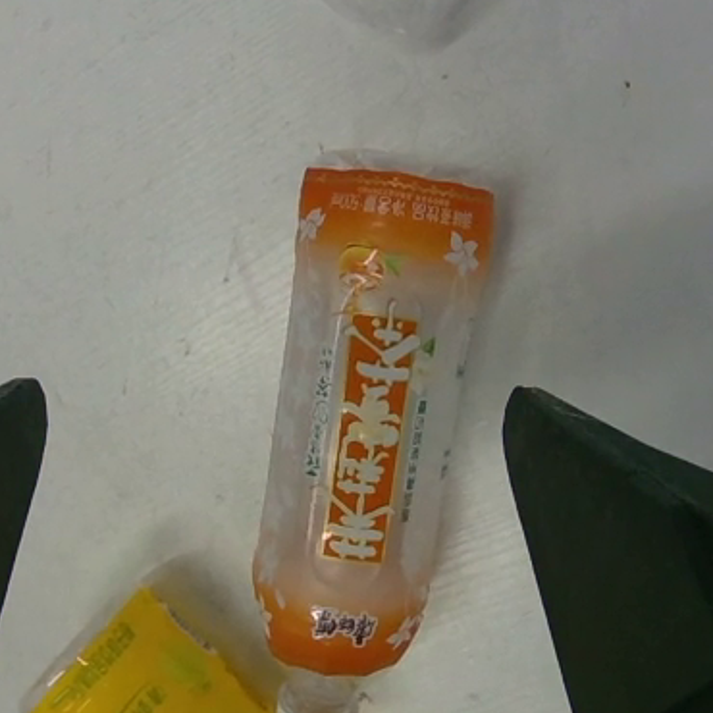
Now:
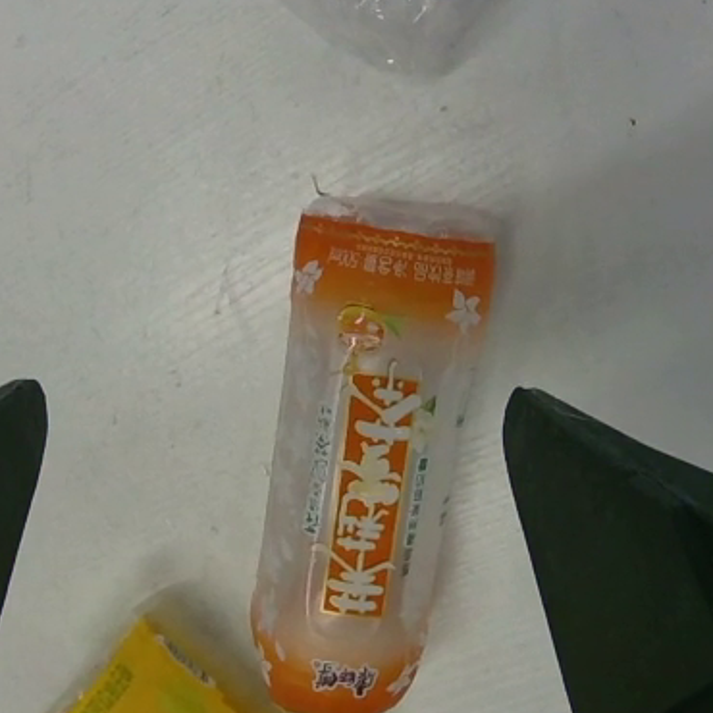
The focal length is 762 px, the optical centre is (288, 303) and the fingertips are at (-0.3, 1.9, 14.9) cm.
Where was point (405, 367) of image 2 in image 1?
[404, 306]
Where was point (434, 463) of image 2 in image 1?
[434, 408]
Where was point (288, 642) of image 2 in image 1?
[288, 589]
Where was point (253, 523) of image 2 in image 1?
[257, 489]
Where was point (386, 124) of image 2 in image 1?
[389, 93]
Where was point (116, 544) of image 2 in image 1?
[123, 515]
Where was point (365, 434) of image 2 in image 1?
[365, 375]
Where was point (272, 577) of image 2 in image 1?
[274, 527]
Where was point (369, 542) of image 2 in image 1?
[369, 486]
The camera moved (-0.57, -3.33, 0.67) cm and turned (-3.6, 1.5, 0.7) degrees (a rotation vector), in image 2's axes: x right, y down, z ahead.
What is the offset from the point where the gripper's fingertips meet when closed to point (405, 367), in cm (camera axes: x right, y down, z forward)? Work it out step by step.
In image 1: (404, 306)
Lens distortion: small
Corrected for the turn = (404, 306) rotated by (3.6, -1.5, -0.7) degrees = (384, 257)
Disparity in y = 257 − 367 = -110 px
Pixels from centre = 257 − 303 = -46 px
Depth = (focal length × move down − pixels from centre × move ahead) / disparity = (762 × (-3.33) − (-46) × 0.67) / (-110) = (-2537.46 − (-30.82)) / (-110) = -2506.64 / (-110) = 22.8 cm
Right of the camera = (x − centre x) × depth / focal length = (405 − 288) × 22.8 / 762 = 3.5 cm
Down from the camera = (y − centre y) × depth / focal length = (367 − 303) × 22.8 / 762 = 1.9 cm
Offset = (right, down, depth) − fingertips = (3.5, 1.9, 22.8) − (-0.3, 1.9, 14.9) = (3.8, 0.0, 7.9) cm
Between the fingers? no
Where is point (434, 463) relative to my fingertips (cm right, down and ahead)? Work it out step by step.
In image 1: (434, 408)
Lens distortion: small
Corrected for the turn = (434, 408) rotated by (3.6, -1.5, -0.7) degrees = (413, 358)
Disparity in y = 358 − 463 = -105 px
Pixels from centre = 358 − 303 = 55 px
Depth = (focal length × move down − pixels from centre × move ahead) / disparity = (762 × (-3.33) − 55 × 0.67) / (-105) = (-2537.46 − 36.85) / (-105) = -2574.31 / (-105) = 24.5 cm
Right of the camera = (x − centre x) × depth / focal length = (434 − 288) × 24.5 / 762 = 4.7 cm
Down from the camera = (y − centre y) × depth / focal length = (463 − 303) × 24.5 / 762 = 5.1 cm
Offset = (right, down, depth) − fingertips = (4.7, 5.1, 24.5) − (-0.3, 1.9, 14.9) = (5.0, 3.2, 9.6) cm
Between the fingers? no
